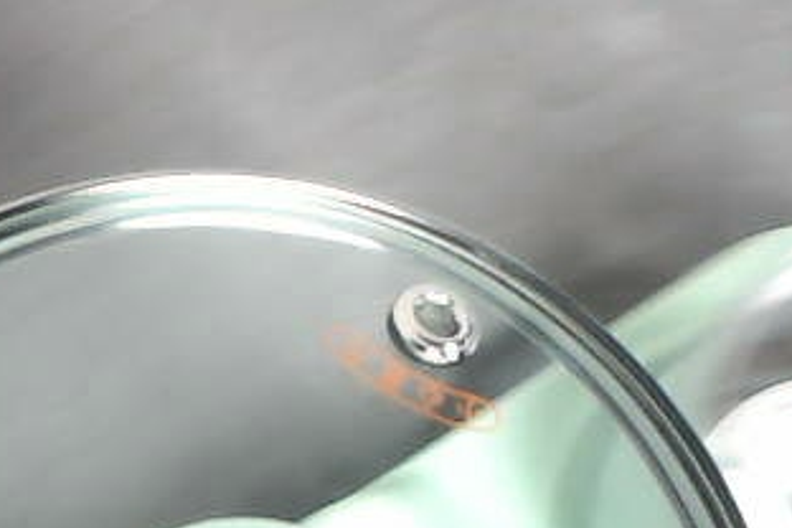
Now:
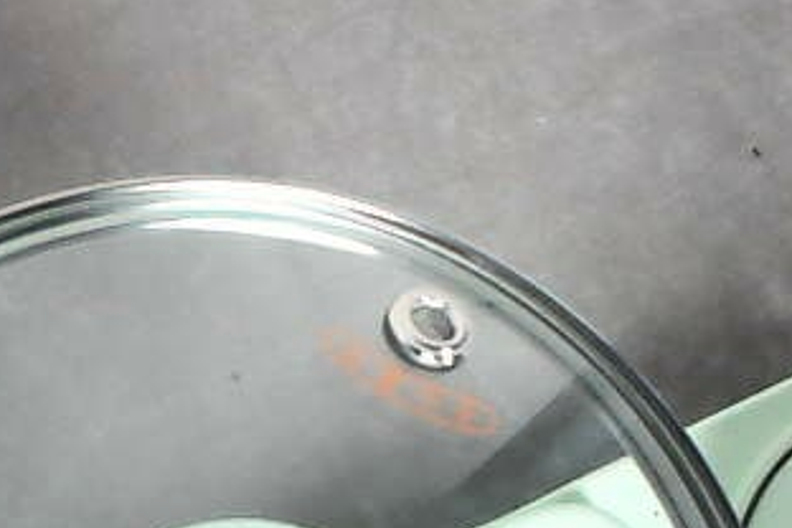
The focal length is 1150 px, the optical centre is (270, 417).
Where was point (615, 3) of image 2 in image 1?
out of view
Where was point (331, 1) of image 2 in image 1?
[124, 6]
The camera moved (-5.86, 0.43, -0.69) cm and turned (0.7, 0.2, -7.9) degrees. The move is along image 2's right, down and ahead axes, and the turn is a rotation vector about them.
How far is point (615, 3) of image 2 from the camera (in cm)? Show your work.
In image 1: out of view, so can't triangulate
Depth by eye ≈ 45.9 cm
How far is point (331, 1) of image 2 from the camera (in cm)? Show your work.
In image 1: (124, 6)
Lens distortion: small
With the camera's turn undone = (124, 6) rotated by (-0.7, -0.2, 7.9) degrees = (177, 5)
Shift in x = 177 − 331 = -154 px
Pixels from centre = 177 − 270 = -93 px
Depth = (focal length × move right − pixels from centre × move ahead) / shift = (1150 × (-5.86) − (-93) × (-0.69)) / (-154) = (-6739 − 64.17) / (-154) = -6803.17 / (-154) = 44.2 cm
